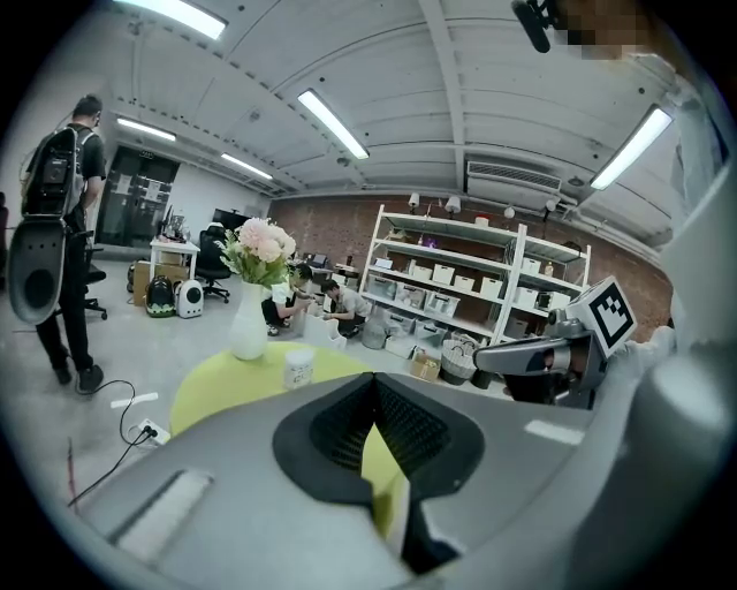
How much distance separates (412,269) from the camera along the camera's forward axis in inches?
95.81

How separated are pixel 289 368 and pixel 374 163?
346.0 cm

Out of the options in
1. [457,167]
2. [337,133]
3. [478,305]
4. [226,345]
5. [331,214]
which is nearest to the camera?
[226,345]

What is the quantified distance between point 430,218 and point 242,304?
7.856 feet

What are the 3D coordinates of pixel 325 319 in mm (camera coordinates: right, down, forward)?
(-532, 322, 1991)

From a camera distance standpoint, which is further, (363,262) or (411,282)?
(363,262)

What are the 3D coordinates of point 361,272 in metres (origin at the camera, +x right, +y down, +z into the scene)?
(-0.191, -0.392, 3.399)

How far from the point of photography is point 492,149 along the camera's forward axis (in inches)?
56.37

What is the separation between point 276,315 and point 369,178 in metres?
3.197

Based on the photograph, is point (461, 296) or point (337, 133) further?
point (461, 296)

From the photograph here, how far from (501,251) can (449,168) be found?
1551mm

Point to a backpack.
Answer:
[58,229]

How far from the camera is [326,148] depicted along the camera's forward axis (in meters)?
2.337

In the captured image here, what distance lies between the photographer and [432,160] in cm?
225.8

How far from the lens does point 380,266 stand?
2.756 meters

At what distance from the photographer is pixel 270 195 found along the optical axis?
4.550 metres

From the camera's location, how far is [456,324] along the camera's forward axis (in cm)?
203.8

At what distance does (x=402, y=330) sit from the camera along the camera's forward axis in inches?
93.12
